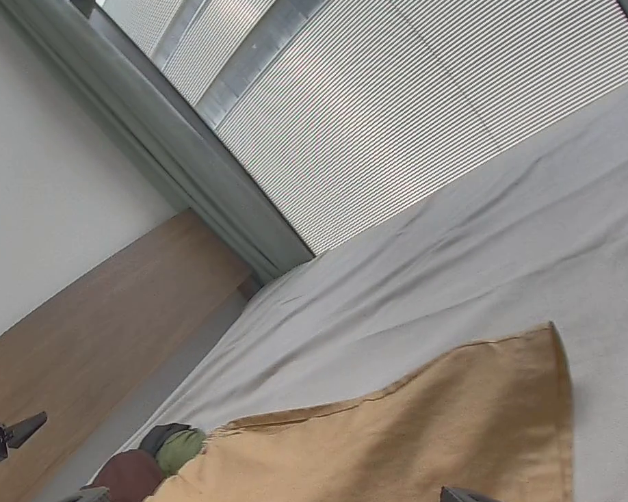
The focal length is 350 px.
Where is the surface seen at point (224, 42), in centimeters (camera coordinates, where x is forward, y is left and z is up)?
(122.2, 31.2, 78.2)

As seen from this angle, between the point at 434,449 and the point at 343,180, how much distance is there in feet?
3.76

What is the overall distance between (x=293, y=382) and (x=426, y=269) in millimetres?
285

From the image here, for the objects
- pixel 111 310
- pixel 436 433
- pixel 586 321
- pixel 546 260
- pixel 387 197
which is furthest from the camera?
pixel 387 197

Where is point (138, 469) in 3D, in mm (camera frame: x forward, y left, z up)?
(482, 296, -365)

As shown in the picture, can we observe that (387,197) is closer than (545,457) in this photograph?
No

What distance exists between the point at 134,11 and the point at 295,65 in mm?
815

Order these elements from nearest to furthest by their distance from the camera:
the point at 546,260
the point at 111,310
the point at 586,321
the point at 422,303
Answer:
1. the point at 586,321
2. the point at 546,260
3. the point at 422,303
4. the point at 111,310

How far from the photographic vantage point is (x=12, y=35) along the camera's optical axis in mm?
1276

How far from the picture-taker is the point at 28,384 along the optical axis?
0.74 meters

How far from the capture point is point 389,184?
1237 millimetres

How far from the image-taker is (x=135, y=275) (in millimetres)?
1147

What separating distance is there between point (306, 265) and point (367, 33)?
80.5 centimetres

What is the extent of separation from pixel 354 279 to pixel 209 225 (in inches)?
33.68

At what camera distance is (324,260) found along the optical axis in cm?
118.4

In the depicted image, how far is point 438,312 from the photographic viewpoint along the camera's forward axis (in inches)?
17.26

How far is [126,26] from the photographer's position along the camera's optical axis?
4.382 feet

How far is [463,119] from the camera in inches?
41.41

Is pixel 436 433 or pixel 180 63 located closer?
pixel 436 433

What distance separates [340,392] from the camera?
42.1cm

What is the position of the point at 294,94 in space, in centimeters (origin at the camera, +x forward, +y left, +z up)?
(121.3, 5.9, 54.8)

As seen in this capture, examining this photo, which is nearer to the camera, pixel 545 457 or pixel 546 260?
pixel 545 457

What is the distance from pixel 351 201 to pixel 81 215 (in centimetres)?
99.4
